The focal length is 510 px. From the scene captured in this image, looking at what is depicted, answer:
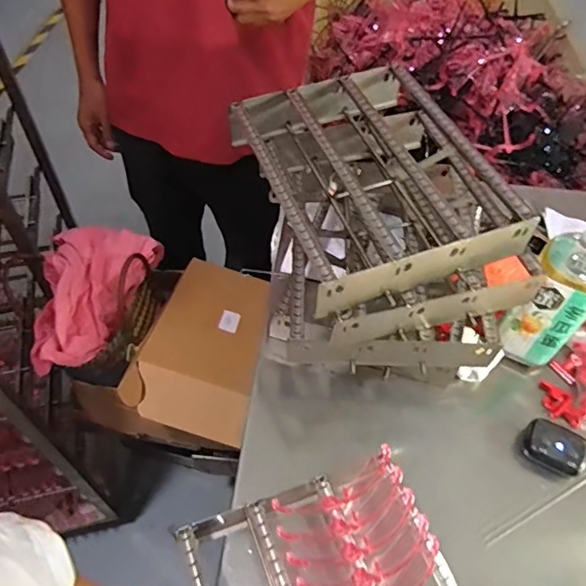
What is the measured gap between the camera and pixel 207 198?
1229 mm

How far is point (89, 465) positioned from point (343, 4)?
1586 mm

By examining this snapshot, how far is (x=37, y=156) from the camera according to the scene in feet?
3.944

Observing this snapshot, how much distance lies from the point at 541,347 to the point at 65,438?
0.951 meters

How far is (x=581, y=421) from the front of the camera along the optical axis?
650 millimetres

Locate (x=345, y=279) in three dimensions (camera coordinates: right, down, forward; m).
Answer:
(0.051, -0.013, 0.495)

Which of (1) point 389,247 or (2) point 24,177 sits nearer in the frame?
(1) point 389,247

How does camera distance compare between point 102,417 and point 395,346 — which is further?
point 102,417

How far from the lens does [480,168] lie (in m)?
0.582

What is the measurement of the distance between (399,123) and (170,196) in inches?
24.90

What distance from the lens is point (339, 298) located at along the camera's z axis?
0.510m

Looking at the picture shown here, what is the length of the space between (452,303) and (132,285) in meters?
0.598

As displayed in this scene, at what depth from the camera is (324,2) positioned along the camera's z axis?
5.356 feet

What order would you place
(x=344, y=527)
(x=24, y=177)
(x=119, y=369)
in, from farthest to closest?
(x=24, y=177) > (x=119, y=369) > (x=344, y=527)

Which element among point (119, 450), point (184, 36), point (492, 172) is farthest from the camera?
point (119, 450)

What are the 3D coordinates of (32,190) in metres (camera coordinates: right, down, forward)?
(-0.612, -0.240, 1.185)

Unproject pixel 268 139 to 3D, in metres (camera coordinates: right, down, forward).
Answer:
(-0.034, -0.203, 0.689)

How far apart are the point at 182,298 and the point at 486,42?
2.453 ft

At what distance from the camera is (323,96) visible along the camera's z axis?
70.0cm

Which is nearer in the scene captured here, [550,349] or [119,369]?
[550,349]

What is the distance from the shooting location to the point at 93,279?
0.903 m

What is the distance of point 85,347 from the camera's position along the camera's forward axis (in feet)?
2.836

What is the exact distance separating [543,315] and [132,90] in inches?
29.44
